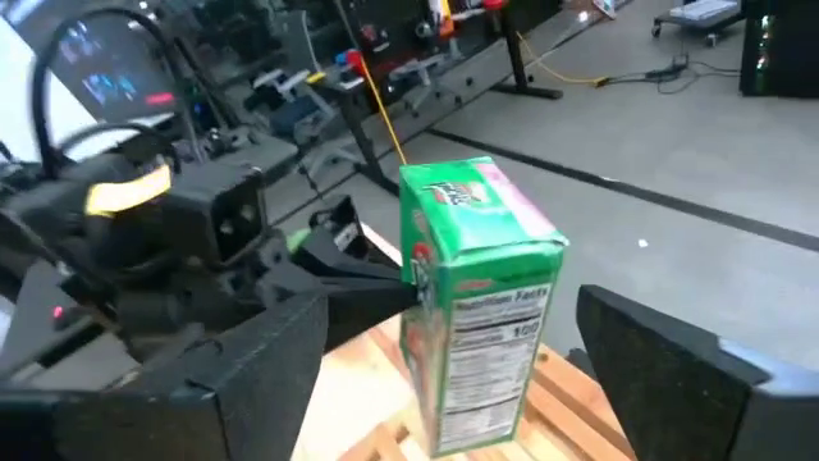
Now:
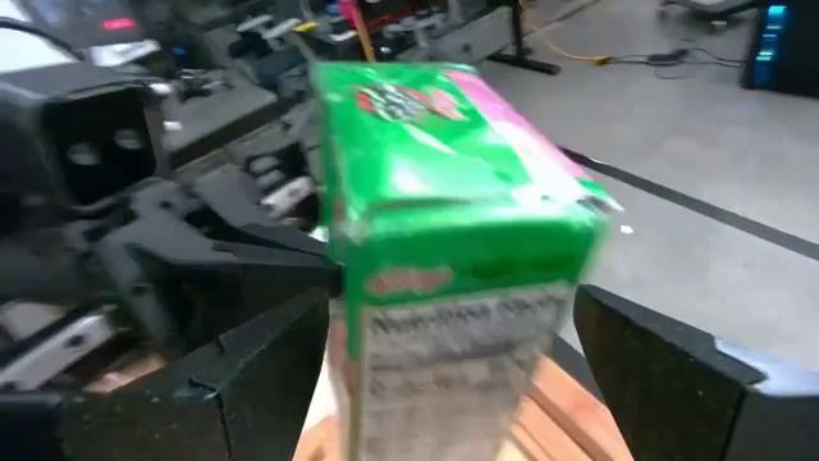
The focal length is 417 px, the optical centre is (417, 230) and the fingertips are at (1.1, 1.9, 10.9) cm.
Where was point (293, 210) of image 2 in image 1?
[348, 247]
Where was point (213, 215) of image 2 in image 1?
[312, 259]
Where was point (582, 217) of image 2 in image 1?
[551, 249]
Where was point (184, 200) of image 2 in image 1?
[286, 249]
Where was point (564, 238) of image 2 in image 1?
[543, 261]
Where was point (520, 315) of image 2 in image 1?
[525, 299]
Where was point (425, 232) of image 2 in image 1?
[480, 262]
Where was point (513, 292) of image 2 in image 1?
[522, 288]
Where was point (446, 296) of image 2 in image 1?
[490, 291]
